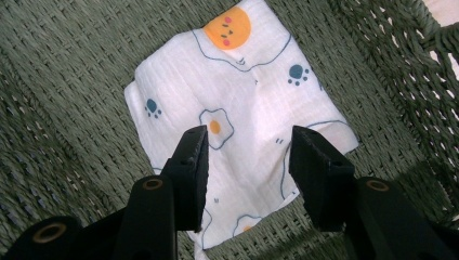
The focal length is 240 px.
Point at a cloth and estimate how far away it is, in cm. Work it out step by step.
Pixel: (228, 79)
Edge pixels: (176, 36), (284, 205)
Size in pixels = sqrt((284 - 176)^2 + (205 - 36)^2) = 201 px
Real size: about 15.3 cm
Distance = focal length * real size / size in pixels = 240 * 15.3 / 201 = 18.3 cm
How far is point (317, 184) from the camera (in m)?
0.077
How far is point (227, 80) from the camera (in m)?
0.173
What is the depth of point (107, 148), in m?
0.205
